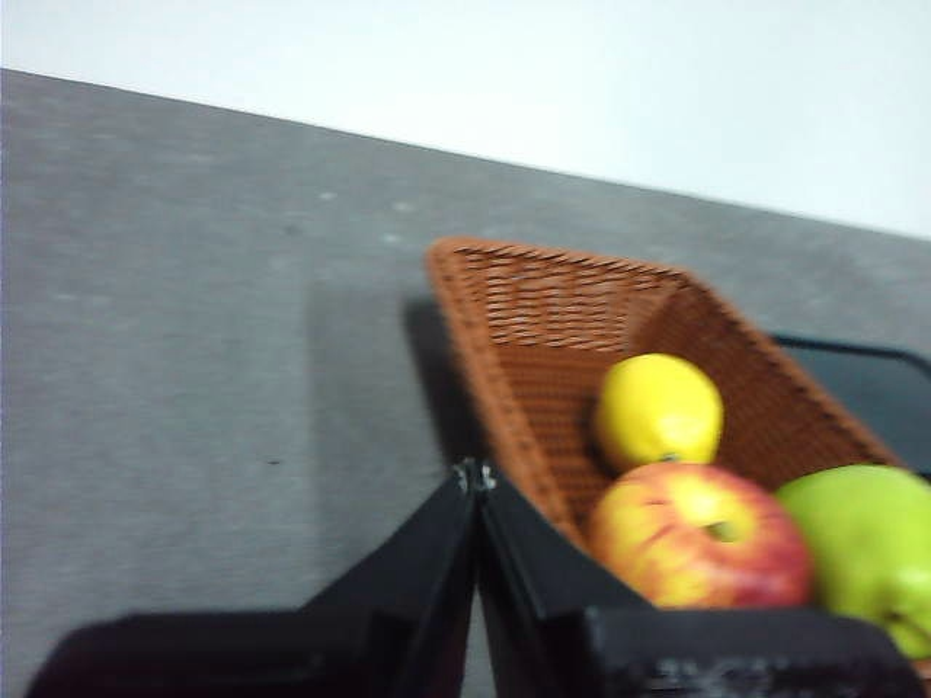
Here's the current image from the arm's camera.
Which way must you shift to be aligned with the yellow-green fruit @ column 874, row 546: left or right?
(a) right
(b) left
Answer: a
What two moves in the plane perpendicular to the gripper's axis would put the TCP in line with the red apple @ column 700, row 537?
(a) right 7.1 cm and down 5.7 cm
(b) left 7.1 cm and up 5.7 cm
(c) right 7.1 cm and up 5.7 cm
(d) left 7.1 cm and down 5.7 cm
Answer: a
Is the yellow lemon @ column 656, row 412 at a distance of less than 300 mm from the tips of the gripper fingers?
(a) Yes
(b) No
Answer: a
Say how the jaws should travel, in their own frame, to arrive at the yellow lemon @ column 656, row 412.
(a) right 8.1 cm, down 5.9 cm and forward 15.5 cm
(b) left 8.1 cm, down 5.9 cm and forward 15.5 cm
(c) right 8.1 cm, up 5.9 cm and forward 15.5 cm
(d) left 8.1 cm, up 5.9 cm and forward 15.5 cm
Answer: a
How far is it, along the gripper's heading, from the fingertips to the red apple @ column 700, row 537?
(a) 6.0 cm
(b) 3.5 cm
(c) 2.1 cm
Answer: a
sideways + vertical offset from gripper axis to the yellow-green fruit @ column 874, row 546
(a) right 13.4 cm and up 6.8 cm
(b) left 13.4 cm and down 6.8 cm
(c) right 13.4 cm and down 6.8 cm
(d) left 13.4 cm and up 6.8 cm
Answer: c
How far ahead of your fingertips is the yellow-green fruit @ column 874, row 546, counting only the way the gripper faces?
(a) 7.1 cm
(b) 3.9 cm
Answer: a
